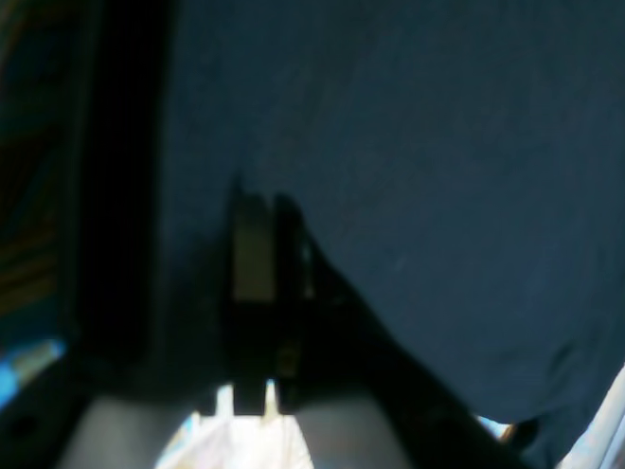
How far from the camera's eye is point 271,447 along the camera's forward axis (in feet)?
0.54

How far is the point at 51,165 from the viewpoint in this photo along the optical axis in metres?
0.09

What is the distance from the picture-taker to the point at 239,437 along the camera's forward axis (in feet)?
0.49

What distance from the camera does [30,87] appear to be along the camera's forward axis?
0.290 feet

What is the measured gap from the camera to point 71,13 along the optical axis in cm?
8.6

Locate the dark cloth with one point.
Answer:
(465, 132)
